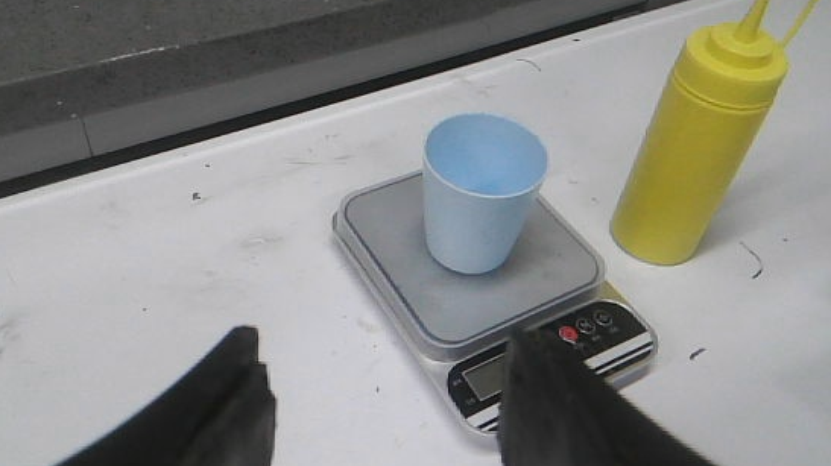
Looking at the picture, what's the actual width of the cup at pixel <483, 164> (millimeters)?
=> Approximately 65 mm.
